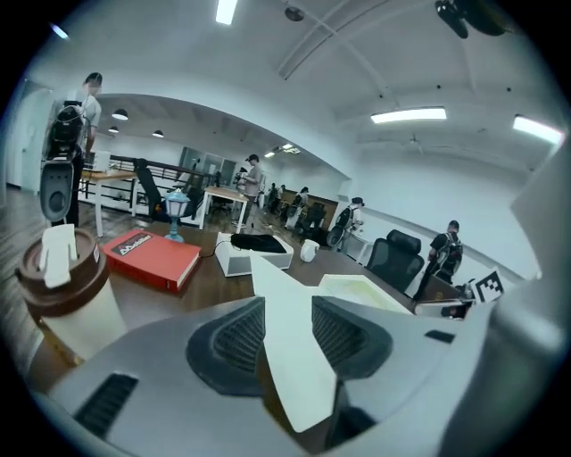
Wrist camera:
Which of these is closer to the viewer: point (344, 235) or point (189, 224)? Reply in plain English.
point (189, 224)
Which of these is closer to the viewer: point (239, 161) or point (332, 235)? Reply in plain English.
point (332, 235)
Which of these is closer to the viewer: point (315, 224) or point (188, 182)? Reply in plain English.
point (188, 182)
Are the camera and point (248, 228) separated by more than 7 meters?
no
dist point (344, 235) to point (315, 224) (meters)? Reply in plain English.
Best guess: 1.06 meters.
I need the actual distance from point (188, 182) to point (332, 235), not the on-screen one. Measure in meters. Reply in plain English.
Approximately 2.91 meters.
In the actual world, point (248, 228) is how far from point (189, 224) (meters)? Reply in plain English.
They're about 1.39 meters apart.
